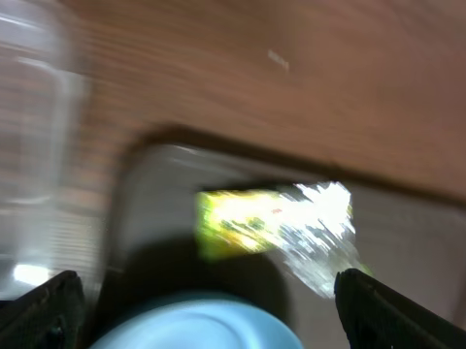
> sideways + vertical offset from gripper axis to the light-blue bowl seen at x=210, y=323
right by 3 millimeters; down by 170 millimeters
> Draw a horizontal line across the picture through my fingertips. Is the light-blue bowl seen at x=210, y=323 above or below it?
below
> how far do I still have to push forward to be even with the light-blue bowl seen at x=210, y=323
123 millimeters
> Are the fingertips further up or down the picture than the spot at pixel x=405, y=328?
up
